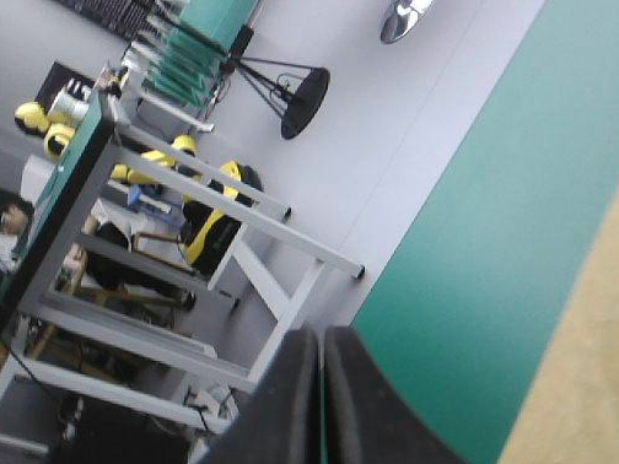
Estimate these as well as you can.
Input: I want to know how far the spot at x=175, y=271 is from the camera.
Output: 3317 millimetres
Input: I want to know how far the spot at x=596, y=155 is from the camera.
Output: 516 millimetres
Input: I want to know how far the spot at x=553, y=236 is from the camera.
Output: 513 millimetres
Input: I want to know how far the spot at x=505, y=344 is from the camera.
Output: 500 millimetres
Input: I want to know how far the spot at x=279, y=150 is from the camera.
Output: 3659 millimetres
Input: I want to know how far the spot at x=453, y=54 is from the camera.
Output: 2433 millimetres
